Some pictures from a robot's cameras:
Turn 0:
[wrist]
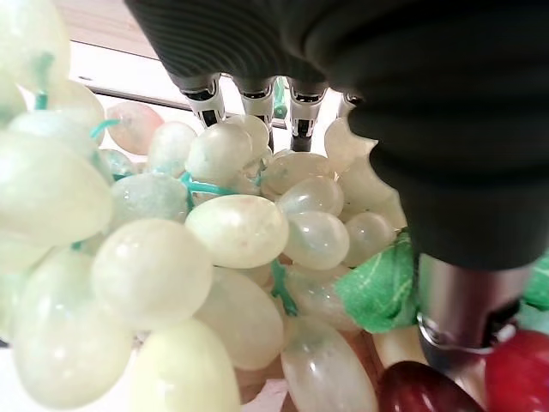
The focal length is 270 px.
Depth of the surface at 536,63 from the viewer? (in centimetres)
3.8

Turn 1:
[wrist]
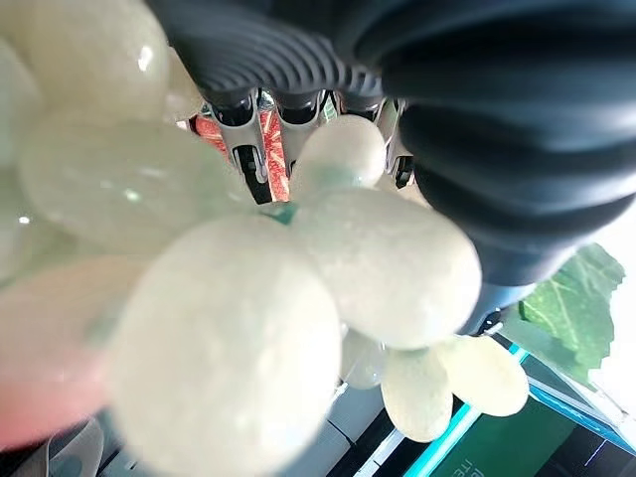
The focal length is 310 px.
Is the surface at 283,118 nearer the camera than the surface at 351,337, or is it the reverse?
surface at 351,337

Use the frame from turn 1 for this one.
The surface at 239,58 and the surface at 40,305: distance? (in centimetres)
6.5

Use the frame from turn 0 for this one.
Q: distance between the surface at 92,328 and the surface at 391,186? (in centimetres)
8.4

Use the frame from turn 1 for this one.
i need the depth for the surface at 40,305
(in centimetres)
5.6

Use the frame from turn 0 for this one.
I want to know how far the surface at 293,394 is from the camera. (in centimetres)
8.2

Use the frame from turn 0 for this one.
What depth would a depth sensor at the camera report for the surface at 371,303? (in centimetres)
8.1

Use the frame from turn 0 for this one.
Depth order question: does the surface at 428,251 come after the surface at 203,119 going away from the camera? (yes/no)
No

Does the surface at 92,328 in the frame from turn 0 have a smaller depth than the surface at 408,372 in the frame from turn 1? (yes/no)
Yes

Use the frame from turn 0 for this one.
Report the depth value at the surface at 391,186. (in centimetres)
6.2

